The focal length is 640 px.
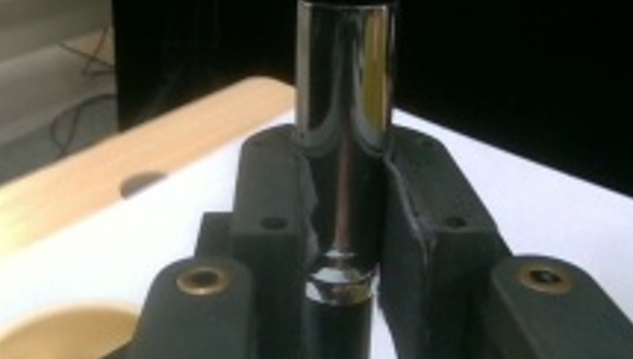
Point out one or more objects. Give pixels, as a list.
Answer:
- brush (345, 86)

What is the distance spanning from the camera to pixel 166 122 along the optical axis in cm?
61.3

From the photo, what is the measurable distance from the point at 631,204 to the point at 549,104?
592 mm

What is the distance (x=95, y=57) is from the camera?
205.9cm

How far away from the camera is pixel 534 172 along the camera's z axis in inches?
22.61

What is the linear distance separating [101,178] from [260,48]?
1002 mm

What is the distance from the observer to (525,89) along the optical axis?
1122 mm

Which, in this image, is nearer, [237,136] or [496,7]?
[237,136]

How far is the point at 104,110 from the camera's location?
1957 millimetres

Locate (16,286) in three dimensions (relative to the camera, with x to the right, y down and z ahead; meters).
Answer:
(-0.183, 0.065, 0.382)

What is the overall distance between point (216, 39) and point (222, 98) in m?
0.921

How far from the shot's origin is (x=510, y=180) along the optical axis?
55.7 cm

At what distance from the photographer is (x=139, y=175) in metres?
0.533

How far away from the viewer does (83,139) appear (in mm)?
1808

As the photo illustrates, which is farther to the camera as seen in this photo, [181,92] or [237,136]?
[181,92]

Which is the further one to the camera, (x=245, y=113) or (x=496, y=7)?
(x=496, y=7)

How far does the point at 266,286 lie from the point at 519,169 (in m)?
0.534

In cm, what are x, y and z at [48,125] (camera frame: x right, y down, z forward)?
(-79.9, -16.2, 184.7)
